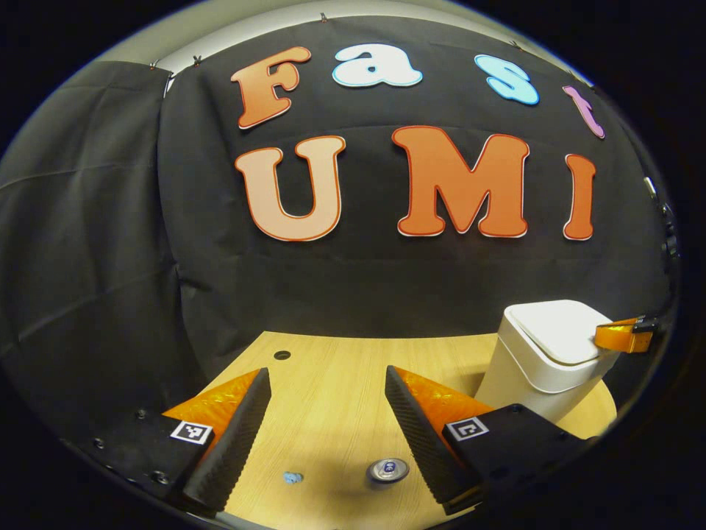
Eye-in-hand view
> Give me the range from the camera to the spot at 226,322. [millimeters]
627 millimeters from the camera.
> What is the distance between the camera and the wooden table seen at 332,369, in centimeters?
It's 52.7 centimeters away.
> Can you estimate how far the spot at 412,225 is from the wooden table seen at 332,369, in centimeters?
Roughly 43.3 centimeters in a straight line.
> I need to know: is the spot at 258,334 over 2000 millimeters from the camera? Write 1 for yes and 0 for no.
0
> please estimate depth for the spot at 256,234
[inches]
22.6 inches.
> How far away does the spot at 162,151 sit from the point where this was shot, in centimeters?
That's 40.9 centimeters.
